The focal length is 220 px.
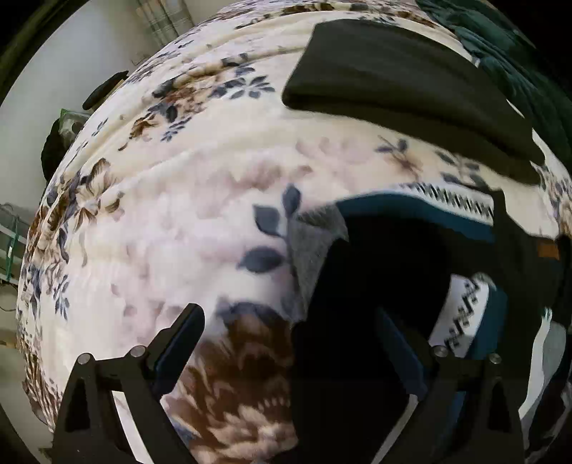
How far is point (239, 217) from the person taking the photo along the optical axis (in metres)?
0.148

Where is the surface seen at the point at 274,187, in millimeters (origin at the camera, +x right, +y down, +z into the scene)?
(-9, -40, 155)

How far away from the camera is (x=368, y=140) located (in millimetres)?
163

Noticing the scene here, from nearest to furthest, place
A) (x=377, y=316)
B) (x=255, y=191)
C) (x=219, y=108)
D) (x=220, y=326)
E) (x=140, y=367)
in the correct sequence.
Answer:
(x=140, y=367)
(x=377, y=316)
(x=220, y=326)
(x=255, y=191)
(x=219, y=108)

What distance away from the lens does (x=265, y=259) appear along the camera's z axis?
0.136 m

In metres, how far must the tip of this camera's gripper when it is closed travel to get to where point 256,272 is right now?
0.025

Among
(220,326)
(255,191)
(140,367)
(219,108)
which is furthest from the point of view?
(219,108)

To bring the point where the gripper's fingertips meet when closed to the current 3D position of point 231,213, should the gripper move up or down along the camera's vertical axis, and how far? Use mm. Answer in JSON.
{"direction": "up", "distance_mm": 55}

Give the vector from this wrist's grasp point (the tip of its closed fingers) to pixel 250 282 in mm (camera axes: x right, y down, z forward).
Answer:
(-22, -10, 1)

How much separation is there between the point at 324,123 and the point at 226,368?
0.671 ft

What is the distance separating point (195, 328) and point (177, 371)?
26mm

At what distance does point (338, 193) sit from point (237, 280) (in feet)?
0.299

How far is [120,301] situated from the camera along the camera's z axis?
0.136 m

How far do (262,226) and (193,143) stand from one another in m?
0.117

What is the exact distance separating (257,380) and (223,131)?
0.203m

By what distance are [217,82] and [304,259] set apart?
258 millimetres

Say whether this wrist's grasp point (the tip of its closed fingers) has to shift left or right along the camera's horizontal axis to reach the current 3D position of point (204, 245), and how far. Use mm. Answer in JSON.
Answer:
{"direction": "left", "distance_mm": 56}

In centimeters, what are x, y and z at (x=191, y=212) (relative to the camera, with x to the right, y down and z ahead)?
(-7.2, -2.2, 15.4)

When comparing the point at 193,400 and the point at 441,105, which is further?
the point at 441,105

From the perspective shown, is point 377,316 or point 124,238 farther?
point 124,238

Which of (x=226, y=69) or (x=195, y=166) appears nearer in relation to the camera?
(x=195, y=166)

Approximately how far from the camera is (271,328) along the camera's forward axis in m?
0.121

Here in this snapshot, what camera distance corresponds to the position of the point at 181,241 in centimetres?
14.6

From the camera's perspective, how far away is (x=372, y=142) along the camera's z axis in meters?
0.161

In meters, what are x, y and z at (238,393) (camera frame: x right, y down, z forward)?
(-0.029, 0.092, 0.107)

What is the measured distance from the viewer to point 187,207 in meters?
0.156

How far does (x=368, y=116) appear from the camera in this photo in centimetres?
16.5
